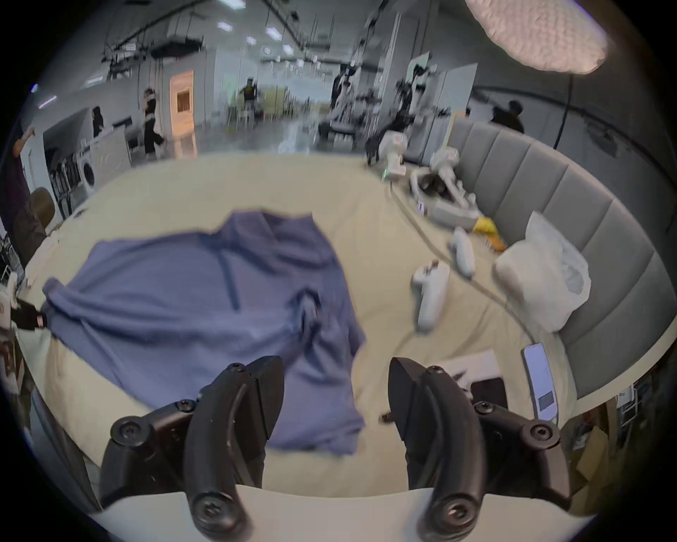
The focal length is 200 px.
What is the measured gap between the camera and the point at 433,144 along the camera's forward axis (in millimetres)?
2411

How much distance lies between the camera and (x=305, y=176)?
1.923 feet

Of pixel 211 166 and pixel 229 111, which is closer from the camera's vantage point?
pixel 211 166

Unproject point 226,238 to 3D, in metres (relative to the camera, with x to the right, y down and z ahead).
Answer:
(-0.188, -0.056, 0.301)

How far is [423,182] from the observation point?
0.590 metres

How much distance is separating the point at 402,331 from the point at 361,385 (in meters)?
0.098

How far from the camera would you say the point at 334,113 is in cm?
298.2

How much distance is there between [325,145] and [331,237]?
327.2 cm

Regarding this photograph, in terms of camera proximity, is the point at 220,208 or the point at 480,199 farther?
the point at 480,199

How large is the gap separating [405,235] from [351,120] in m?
3.865

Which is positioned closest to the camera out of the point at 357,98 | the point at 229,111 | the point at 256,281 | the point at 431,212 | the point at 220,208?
the point at 256,281

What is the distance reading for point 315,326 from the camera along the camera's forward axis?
244mm

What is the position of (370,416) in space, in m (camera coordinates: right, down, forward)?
(0.035, 0.160, 0.182)

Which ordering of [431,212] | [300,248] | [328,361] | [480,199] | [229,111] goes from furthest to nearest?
[229,111] → [480,199] → [431,212] → [300,248] → [328,361]

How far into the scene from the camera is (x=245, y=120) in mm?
3922

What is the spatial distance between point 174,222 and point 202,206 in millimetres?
85

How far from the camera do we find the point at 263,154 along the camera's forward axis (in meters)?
0.743

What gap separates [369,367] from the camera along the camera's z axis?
0.223m

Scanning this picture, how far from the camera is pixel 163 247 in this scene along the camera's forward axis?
0.972 ft

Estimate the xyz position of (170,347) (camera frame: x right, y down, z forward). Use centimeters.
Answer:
(-21.8, 9.8, 18.6)

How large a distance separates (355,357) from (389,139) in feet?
2.422

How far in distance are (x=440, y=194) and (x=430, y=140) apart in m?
2.785

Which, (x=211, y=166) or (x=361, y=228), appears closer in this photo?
(x=361, y=228)
